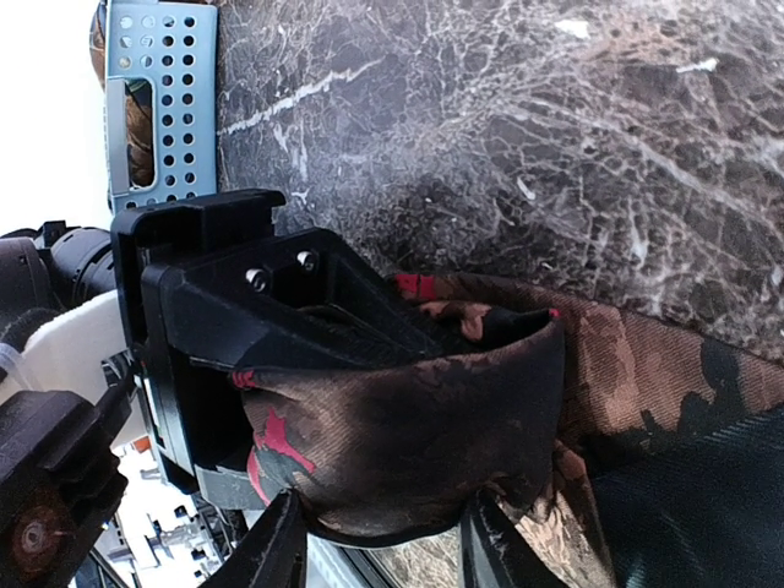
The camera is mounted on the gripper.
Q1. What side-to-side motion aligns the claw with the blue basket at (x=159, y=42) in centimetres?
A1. left 15.3 cm

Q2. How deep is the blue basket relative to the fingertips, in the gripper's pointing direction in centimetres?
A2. 21.5 cm

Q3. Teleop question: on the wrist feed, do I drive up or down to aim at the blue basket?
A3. up

